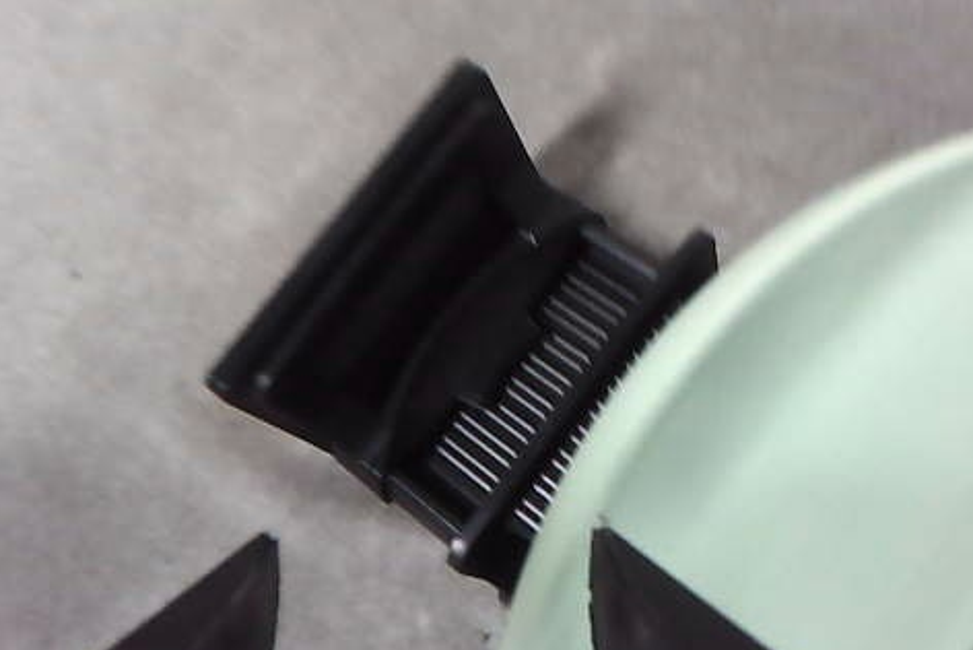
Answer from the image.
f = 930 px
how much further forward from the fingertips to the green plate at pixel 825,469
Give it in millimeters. 44 millimeters
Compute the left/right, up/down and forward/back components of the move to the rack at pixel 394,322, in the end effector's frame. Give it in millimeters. left 11 millimeters, down 22 millimeters, forward 153 millimeters
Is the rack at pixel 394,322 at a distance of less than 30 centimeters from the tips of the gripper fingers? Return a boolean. true
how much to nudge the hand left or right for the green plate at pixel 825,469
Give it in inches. right 2.8 inches
